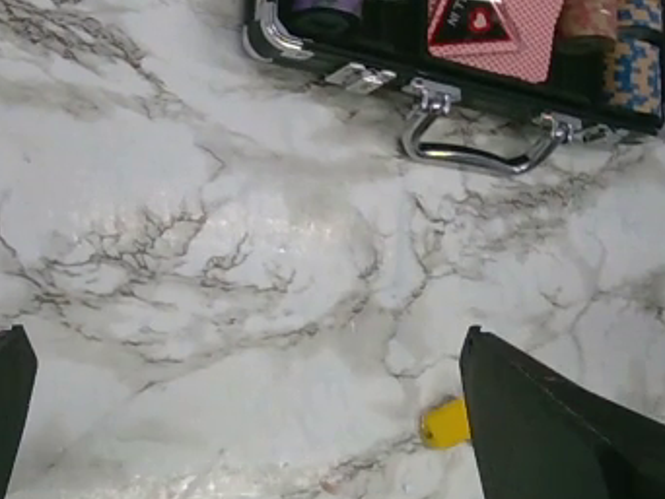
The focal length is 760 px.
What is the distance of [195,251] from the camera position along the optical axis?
0.356 meters

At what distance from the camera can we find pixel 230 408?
14.24 inches

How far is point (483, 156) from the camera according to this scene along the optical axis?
44.5 centimetres

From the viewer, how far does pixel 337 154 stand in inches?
15.96

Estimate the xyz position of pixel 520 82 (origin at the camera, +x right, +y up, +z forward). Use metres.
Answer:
(0.103, 0.092, 0.430)

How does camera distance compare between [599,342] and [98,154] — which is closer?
[98,154]

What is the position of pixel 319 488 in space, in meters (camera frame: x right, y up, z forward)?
(-0.007, -0.122, 0.386)

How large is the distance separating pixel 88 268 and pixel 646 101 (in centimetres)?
35.0

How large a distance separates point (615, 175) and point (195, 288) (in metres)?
0.319

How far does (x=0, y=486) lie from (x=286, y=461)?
25.9cm

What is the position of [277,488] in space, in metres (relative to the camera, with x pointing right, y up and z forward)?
(-0.028, -0.118, 0.373)

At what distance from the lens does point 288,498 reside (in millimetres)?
376

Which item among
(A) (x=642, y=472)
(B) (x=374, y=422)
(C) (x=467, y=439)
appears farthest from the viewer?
(C) (x=467, y=439)

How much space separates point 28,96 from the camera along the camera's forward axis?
0.318 meters

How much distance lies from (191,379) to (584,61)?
32.0 cm

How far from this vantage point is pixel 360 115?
1.363ft

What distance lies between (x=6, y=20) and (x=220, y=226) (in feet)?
0.430

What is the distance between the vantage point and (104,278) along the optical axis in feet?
1.087

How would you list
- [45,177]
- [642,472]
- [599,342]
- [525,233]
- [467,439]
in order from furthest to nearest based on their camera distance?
[599,342] → [525,233] → [467,439] → [45,177] → [642,472]

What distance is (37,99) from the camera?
0.320m

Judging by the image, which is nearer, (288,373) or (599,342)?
(288,373)

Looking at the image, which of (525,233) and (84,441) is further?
(525,233)

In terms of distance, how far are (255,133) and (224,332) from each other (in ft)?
0.329
